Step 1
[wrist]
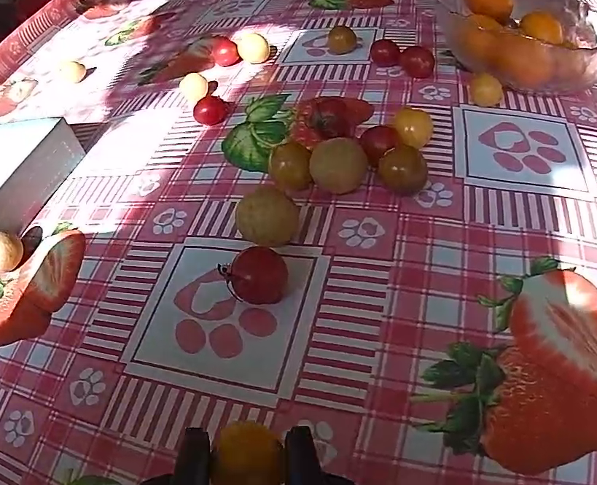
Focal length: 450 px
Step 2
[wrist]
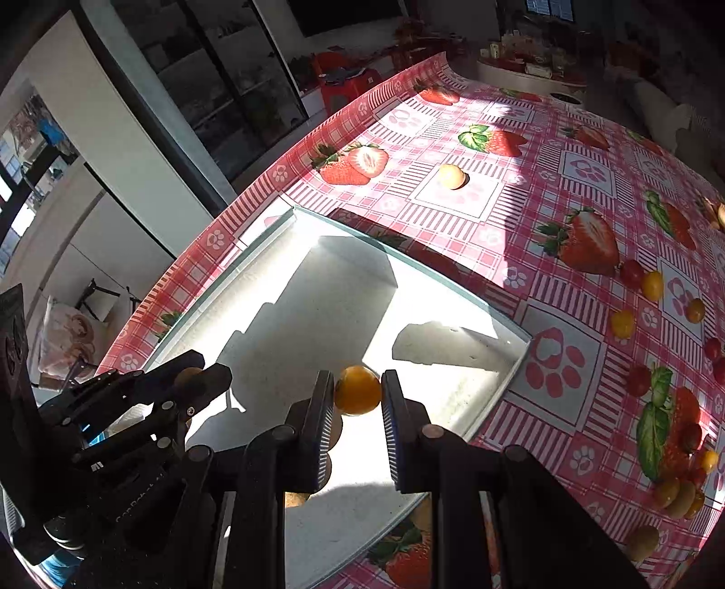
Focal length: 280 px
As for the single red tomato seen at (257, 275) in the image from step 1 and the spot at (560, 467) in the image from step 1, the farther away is the single red tomato seen at (257, 275) in the image from step 1.
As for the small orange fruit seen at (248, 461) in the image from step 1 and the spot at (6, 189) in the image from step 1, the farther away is the spot at (6, 189) in the image from step 1.
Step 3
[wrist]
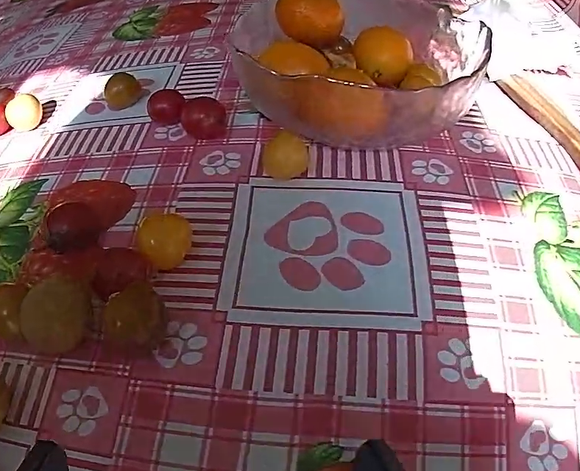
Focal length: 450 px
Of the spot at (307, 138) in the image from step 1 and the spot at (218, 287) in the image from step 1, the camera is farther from the spot at (307, 138) in the image from step 1.
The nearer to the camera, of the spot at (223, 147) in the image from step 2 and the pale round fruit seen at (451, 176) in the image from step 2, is the pale round fruit seen at (451, 176) in the image from step 2.
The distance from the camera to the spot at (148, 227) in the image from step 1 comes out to twenty-two centimetres.
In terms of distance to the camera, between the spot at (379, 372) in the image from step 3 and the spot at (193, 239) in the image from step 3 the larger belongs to the spot at (193, 239) in the image from step 3.
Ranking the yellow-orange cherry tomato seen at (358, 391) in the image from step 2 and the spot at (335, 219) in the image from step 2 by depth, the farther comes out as the spot at (335, 219) in the image from step 2.
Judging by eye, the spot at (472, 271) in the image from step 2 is nineteen centimetres from the camera.
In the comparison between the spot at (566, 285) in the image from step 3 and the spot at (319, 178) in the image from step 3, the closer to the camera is the spot at (566, 285) in the image from step 3.
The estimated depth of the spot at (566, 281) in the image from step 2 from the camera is sixteen centimetres.
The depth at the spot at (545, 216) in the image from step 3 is eighteen centimetres.
